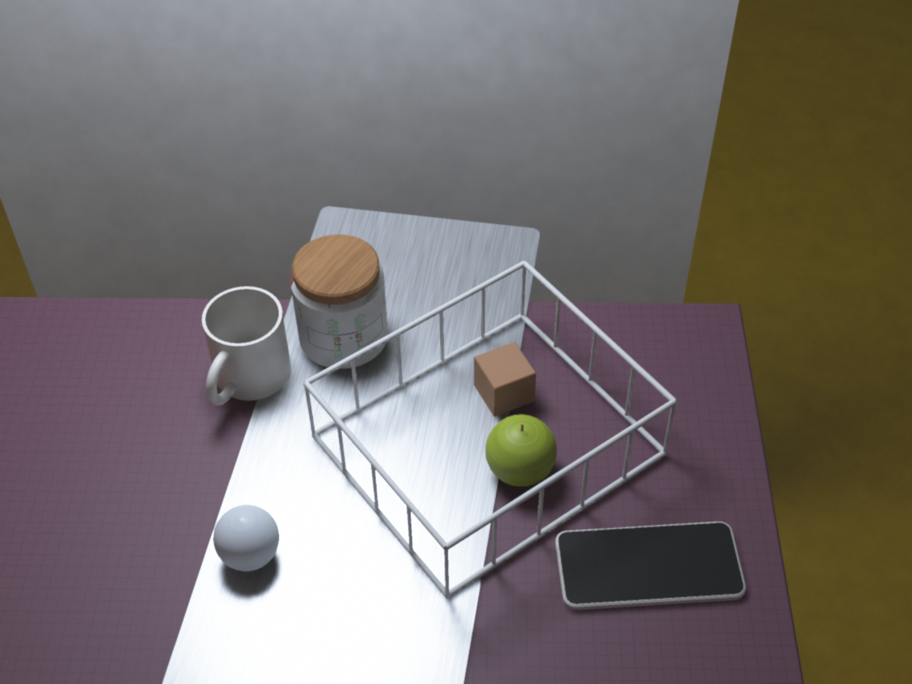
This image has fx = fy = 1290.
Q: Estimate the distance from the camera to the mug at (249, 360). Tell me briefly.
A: The mug at (249, 360) sits 119.8 centimetres from the camera.
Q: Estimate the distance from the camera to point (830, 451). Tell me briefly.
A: Point (830, 451) sits 235.2 centimetres from the camera.
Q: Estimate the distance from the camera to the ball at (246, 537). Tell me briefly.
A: The ball at (246, 537) sits 108.0 centimetres from the camera.
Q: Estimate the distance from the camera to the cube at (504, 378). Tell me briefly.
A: The cube at (504, 378) sits 120.1 centimetres from the camera.
